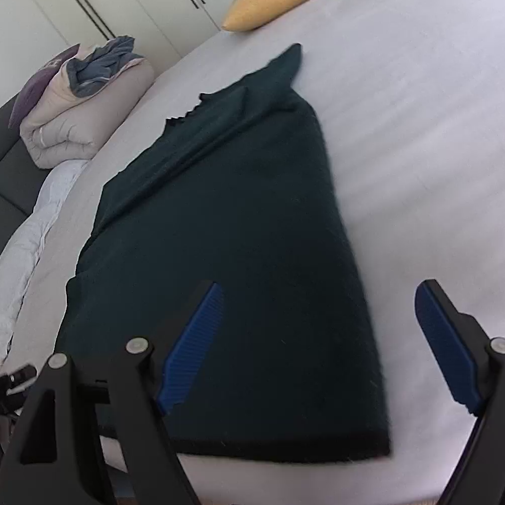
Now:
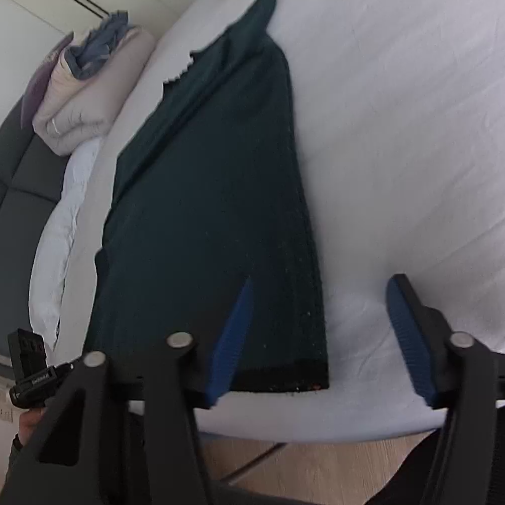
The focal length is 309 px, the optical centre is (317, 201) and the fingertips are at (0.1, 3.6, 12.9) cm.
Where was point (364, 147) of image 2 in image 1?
[416, 221]
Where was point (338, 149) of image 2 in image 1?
[386, 220]
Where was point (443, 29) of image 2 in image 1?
[488, 116]
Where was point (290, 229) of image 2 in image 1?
[333, 297]
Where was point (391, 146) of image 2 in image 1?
[445, 223]
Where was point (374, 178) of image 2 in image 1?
[429, 252]
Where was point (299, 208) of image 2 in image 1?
[345, 275]
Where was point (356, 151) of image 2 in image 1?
[407, 224]
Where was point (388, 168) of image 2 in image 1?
[443, 244]
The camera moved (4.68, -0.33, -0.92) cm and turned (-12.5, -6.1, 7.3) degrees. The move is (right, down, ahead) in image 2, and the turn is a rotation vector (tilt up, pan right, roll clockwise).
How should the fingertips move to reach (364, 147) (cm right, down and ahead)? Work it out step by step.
Match in image 1: (416, 221)
Lens distortion: small
Without the rotation = (416, 221) rotated by (12.5, 6.1, -7.3) degrees = (453, 137)
Shift in x = 453 - 364 = 89 px
Pixels from centre = 453 - 317 = 136 px
Depth = (focal length * move right - pixels from centre * move ahead) / shift = (309 * 4.68 - 136 * (-0.92)) / 89 = (1446.12 - (-125.12)) / 89 = 1571.24 / 89 = 17.7 cm
Right of the camera = (x - centre x) * depth / focal length = (364 - 317) * 17.7 / 309 = 2.7 cm
Down from the camera = (y - centre y) * depth / focal length = (147 - 201) * 17.7 / 309 = -3.1 cm
From the fingertips = (right, down, depth) - fingertips = (2.7, -3.1, 17.7) - (0.1, 3.6, 12.9) = (2.6, -6.7, 4.8) cm
Would the fingertips close on that exact spot? no
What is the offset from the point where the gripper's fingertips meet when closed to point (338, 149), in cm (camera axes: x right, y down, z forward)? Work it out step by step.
Match in image 1: (386, 220)
Lens distortion: small
Without the rotation = (386, 220) rotated by (12.5, 6.1, -7.3) degrees = (420, 140)
Shift in x = 420 - 338 = 82 px
Pixels from centre = 420 - 317 = 103 px
Depth = (focal length * move right - pixels from centre * move ahead) / shift = (309 * 4.68 - 103 * (-0.92)) / 82 = (1446.12 - (-94.76)) / 82 = 1540.88 / 82 = 18.8 cm
Right of the camera = (x - centre x) * depth / focal length = (338 - 317) * 18.8 / 309 = 1.3 cm
Down from the camera = (y - centre y) * depth / focal length = (149 - 201) * 18.8 / 309 = -3.2 cm
From the fingertips = (right, down, depth) - fingertips = (1.3, -3.2, 18.8) - (0.1, 3.6, 12.9) = (1.2, -6.8, 5.9) cm
Would the fingertips close on that exact spot? no
